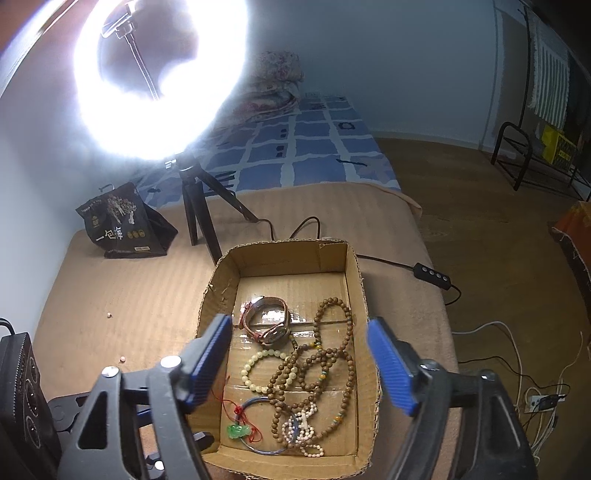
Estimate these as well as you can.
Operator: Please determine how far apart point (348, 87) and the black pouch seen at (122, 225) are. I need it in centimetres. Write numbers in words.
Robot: One hundred forty-three centimetres.
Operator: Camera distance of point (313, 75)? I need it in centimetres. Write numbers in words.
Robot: One hundred seven centimetres.
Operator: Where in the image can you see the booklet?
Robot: Not in this picture.
